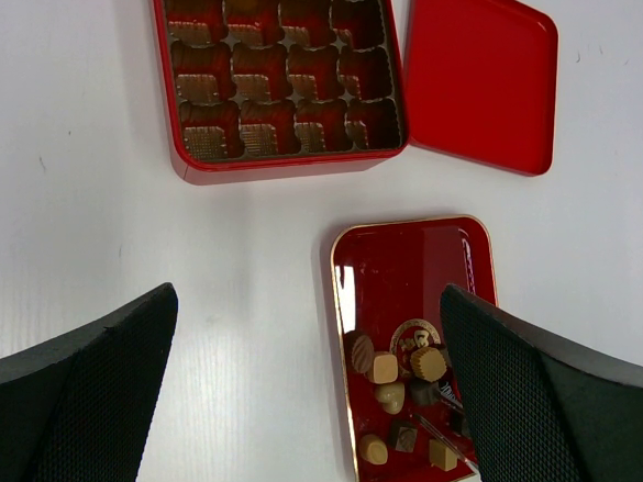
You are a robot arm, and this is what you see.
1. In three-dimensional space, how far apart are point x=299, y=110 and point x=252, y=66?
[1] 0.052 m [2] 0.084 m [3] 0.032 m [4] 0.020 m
[1] 0.052 m
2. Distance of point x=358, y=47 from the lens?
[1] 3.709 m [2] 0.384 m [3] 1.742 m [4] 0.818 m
[2] 0.384 m
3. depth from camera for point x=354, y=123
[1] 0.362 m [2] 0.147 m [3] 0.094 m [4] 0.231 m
[1] 0.362 m
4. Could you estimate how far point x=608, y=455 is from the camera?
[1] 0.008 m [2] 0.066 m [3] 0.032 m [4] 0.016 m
[2] 0.066 m
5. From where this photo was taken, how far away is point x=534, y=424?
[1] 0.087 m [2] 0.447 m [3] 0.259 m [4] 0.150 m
[1] 0.087 m
